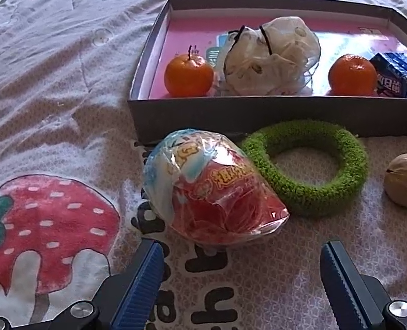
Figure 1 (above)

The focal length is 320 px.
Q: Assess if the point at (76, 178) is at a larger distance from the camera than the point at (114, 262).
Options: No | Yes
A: Yes
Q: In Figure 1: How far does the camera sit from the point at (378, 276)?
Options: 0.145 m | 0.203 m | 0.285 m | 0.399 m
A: 0.145 m
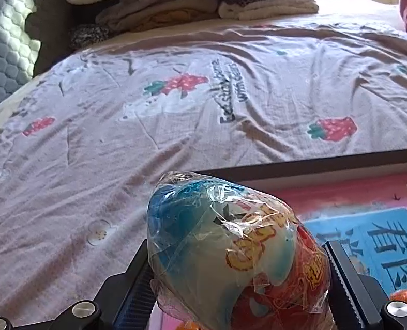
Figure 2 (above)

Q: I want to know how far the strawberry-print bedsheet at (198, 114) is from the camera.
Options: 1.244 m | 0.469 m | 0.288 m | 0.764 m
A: 0.469 m
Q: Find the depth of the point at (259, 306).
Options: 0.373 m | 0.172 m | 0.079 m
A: 0.079 m
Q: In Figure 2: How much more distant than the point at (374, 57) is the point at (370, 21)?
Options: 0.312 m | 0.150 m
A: 0.312 m
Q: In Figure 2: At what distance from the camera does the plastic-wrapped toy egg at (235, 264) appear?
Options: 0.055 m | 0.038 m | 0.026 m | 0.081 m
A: 0.081 m
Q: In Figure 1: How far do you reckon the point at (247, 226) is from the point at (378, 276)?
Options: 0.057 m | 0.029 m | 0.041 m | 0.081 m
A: 0.081 m
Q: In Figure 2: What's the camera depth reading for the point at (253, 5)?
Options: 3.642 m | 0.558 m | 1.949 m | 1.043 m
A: 1.043 m
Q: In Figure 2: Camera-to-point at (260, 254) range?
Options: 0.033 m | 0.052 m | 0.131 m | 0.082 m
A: 0.082 m
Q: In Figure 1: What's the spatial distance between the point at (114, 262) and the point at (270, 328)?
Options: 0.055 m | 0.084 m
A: 0.084 m
